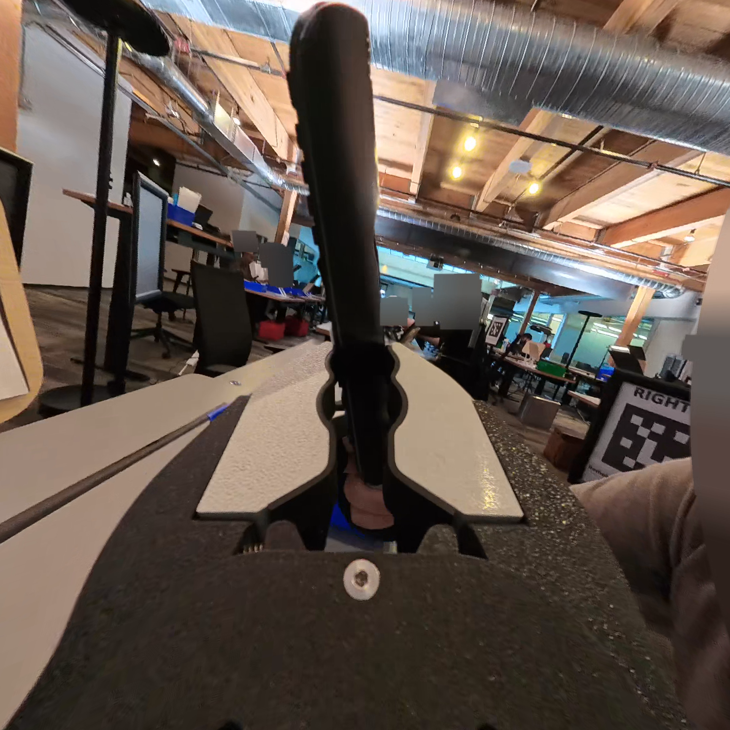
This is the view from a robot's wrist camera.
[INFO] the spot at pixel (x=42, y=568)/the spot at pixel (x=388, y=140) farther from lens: the spot at pixel (x=388, y=140)
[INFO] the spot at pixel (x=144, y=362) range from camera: 263 centimeters
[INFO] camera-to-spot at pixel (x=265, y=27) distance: 210 centimeters
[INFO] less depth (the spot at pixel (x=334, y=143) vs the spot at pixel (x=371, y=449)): the spot at pixel (x=334, y=143)
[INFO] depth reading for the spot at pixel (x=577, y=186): 454 centimeters
